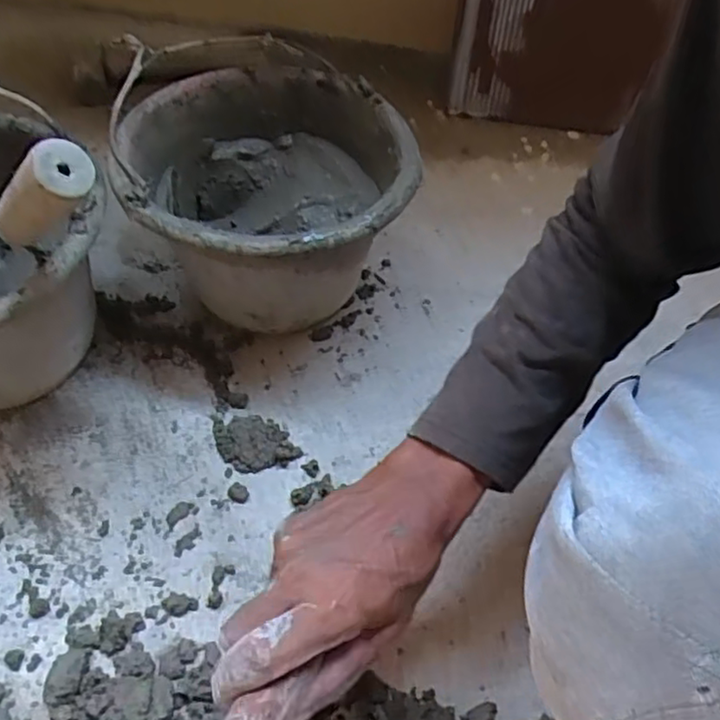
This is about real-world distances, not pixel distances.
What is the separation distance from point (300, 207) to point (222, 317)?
0.13 m

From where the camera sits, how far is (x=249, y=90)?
0.64 metres

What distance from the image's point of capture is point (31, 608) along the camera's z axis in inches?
18.69

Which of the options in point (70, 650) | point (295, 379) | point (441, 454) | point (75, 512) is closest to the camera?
point (441, 454)

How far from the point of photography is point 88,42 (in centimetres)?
96.0

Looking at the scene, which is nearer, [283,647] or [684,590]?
[684,590]

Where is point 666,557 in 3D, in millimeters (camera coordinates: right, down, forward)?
(74, 47, 160)

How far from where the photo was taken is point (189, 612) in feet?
1.56

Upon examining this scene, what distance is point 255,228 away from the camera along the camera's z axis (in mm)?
627

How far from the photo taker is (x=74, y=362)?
578 mm

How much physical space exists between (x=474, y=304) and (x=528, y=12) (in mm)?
382

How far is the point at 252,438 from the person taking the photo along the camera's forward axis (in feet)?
1.80

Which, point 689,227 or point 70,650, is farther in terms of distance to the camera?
point 70,650

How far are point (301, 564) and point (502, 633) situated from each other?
0.21 metres

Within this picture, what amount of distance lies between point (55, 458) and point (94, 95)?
1.787 ft

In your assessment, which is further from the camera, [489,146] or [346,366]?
[489,146]

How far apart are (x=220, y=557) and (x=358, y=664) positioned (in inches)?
7.61

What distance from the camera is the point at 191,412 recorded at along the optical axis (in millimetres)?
575

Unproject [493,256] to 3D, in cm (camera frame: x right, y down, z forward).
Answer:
(14.2, -11.1, 70.7)

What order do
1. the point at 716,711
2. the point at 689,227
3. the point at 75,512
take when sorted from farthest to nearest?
the point at 75,512 > the point at 689,227 > the point at 716,711

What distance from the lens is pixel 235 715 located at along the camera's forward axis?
0.29m

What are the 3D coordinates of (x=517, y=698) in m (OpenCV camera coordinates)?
(0.106, 0.227, 0.446)

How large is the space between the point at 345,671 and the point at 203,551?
202mm
